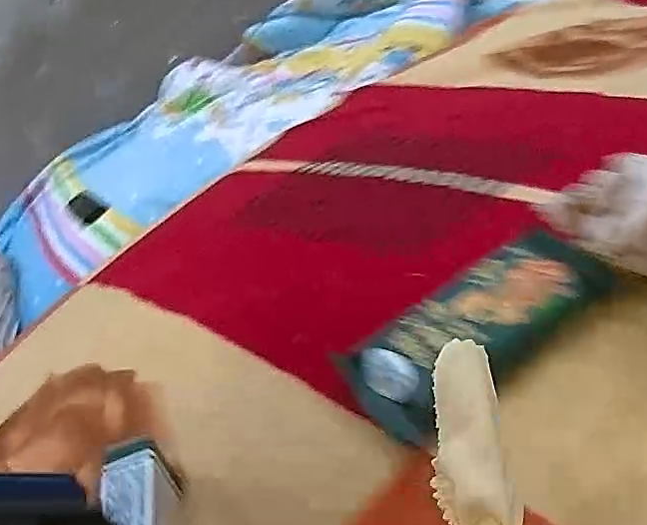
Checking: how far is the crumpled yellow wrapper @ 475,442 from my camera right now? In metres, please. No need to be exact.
0.12
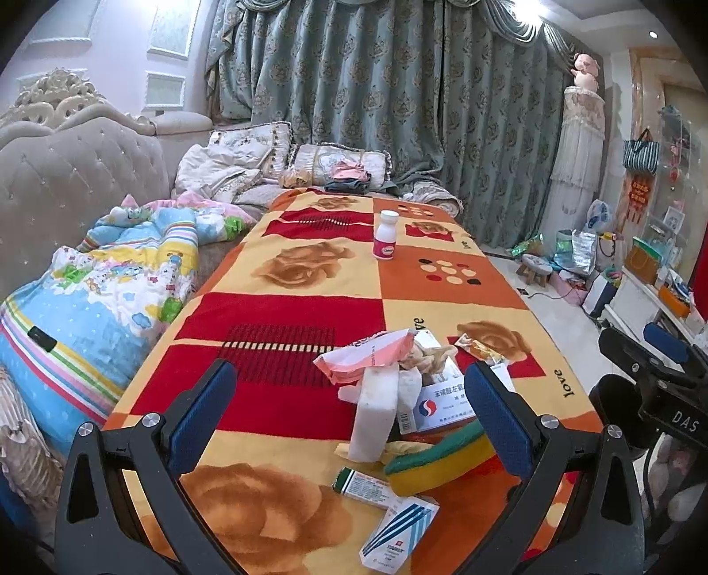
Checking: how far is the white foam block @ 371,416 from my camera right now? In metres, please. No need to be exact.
0.18
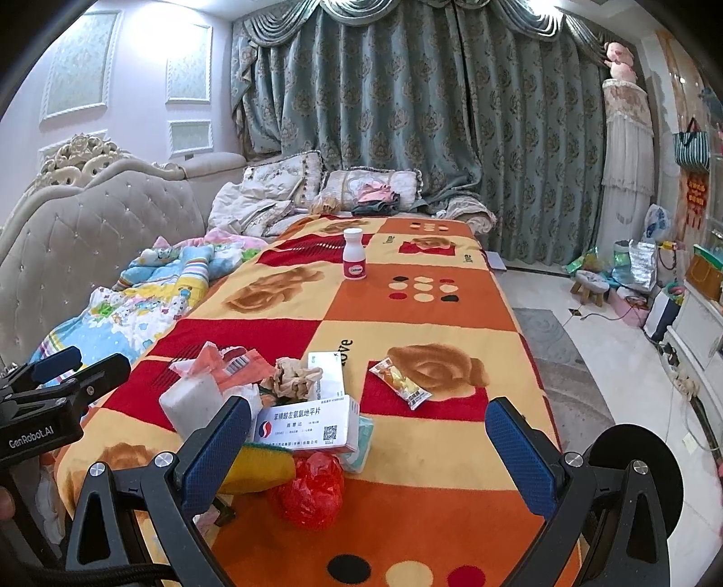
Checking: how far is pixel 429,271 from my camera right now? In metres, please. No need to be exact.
0.63
